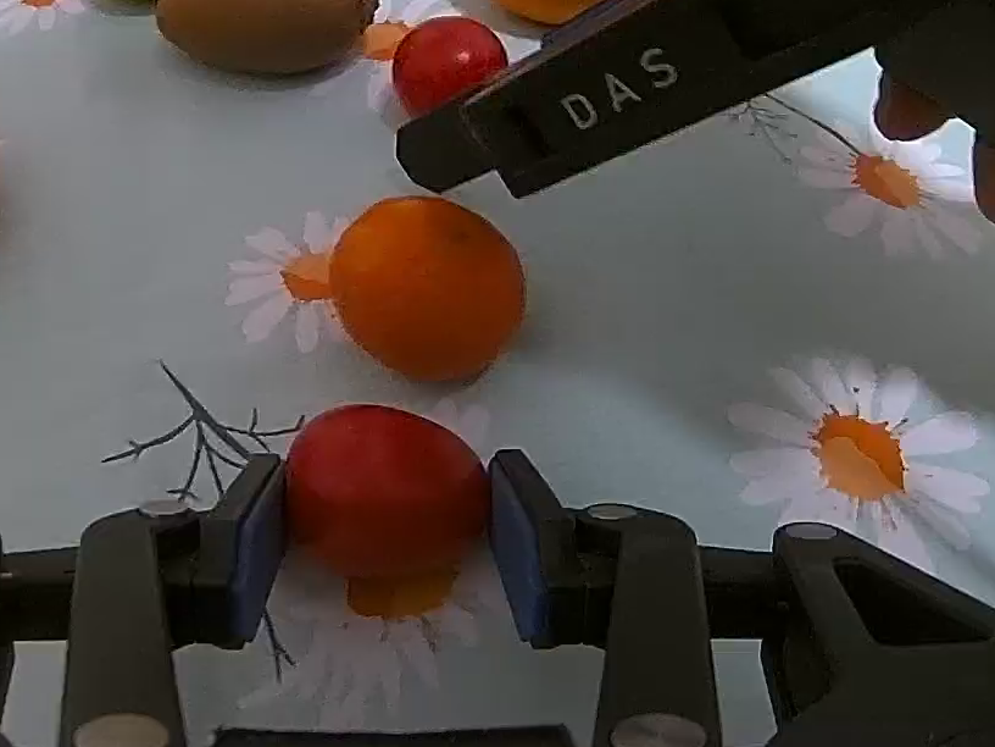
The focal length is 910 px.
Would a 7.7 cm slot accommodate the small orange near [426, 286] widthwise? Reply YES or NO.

YES.

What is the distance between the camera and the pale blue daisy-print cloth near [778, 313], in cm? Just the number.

19.9

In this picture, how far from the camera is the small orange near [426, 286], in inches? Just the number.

6.7

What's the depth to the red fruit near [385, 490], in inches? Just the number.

5.3

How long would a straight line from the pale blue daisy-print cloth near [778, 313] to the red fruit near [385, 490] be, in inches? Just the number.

4.5

